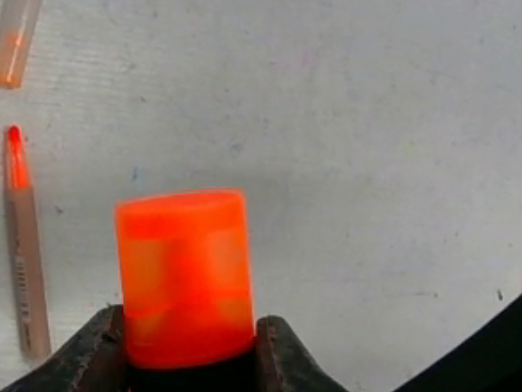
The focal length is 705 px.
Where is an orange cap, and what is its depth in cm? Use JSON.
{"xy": [182, 276], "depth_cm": 13.4}
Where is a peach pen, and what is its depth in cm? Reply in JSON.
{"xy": [27, 246], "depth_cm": 30.1}
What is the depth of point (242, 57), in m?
0.35
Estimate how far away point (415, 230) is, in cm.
42.5
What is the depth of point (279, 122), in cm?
36.4
